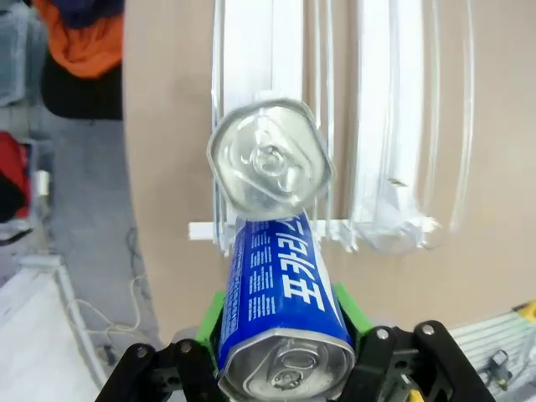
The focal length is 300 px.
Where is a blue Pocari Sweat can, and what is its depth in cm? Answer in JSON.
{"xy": [286, 342], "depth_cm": 9.2}
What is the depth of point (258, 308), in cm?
10.4
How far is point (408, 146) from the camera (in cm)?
26.3
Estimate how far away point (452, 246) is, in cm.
31.4
